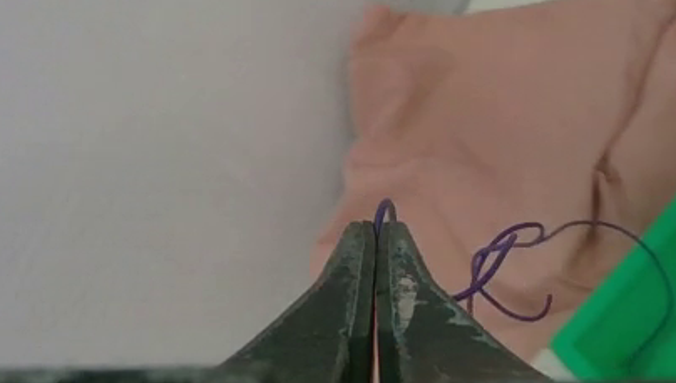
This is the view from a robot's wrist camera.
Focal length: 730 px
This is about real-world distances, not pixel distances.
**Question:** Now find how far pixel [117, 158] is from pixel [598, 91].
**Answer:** That's roughly 36 centimeters.

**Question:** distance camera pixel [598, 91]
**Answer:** Somewhere near 48 centimeters.

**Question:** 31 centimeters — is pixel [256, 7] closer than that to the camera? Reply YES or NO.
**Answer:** NO

